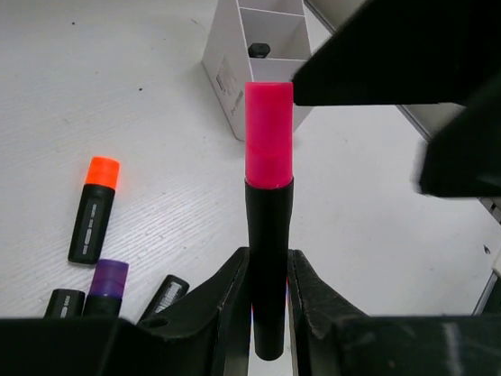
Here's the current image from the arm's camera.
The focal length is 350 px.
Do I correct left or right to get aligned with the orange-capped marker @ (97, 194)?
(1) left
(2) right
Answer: 1
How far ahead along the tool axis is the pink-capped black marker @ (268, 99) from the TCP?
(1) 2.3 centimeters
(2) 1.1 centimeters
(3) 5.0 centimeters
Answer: 2
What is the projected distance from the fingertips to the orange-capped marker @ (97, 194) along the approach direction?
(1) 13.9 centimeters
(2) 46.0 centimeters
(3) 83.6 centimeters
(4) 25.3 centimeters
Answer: 1
